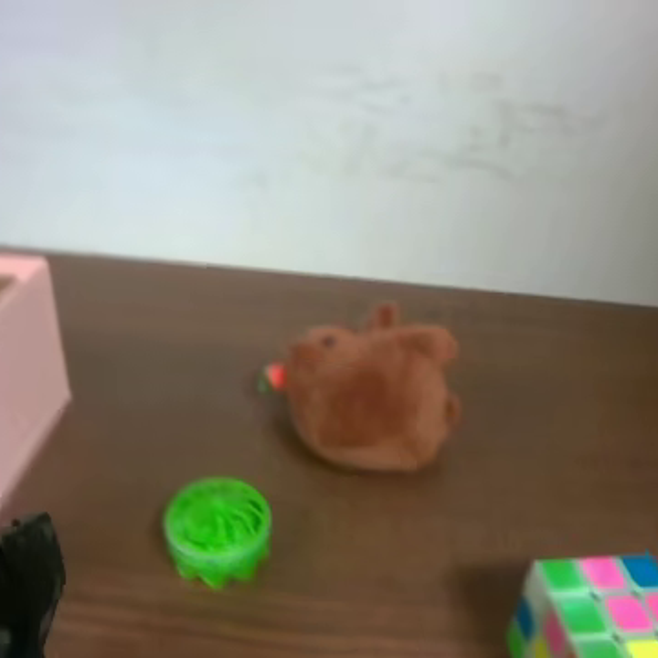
Would a camera move just long enough to touch the colour cube @ 600,609 be too short to touch the brown plush @ 371,395?
(a) no
(b) yes
b
Cutting a taut straight cable from the camera to each object, which object, the colour cube @ 600,609 or the brown plush @ 371,395, gets the shorter cable?
(a) the brown plush
(b) the colour cube
b
Turned a quarter turn clockwise, would the green ridged wheel @ 216,527 sit above the colour cube @ 600,609 in the picture?
(a) yes
(b) no
a
The green ridged wheel @ 216,527 would end up on which side, left or right, if the picture were turned through 360°?
(a) right
(b) left
b
A person stands in front of the camera, facing it. Which of their hands, right or left, is farther from the colour cube @ 600,609?
(a) right
(b) left
a
If the picture loses rows of pixels from its bottom, does the green ridged wheel @ 216,527 outlast the brown plush @ 371,395?
(a) no
(b) yes
a
